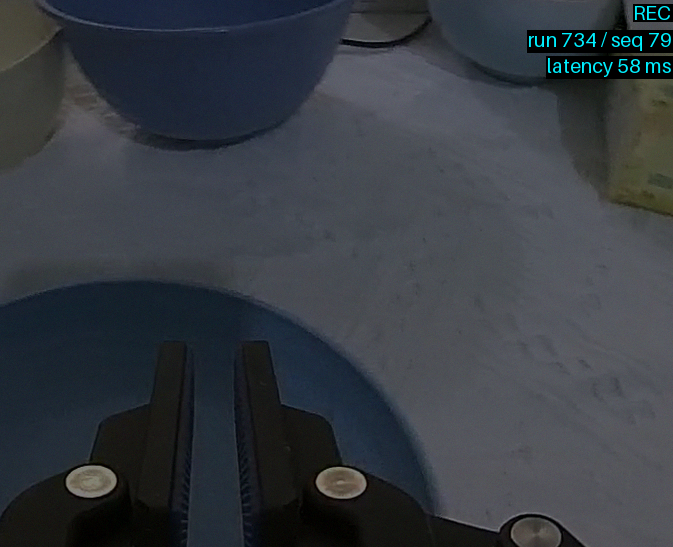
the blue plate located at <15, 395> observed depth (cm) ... 19.8
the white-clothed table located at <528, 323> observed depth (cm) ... 23.8
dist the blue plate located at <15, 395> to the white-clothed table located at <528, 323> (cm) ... 19.0
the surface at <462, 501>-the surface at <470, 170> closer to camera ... surface at <462, 501>
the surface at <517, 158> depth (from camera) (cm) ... 30.5
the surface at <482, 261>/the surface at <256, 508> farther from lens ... surface at <482, 261>
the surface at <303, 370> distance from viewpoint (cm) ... 20.4
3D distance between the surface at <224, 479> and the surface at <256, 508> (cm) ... 12.0
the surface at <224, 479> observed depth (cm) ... 19.2
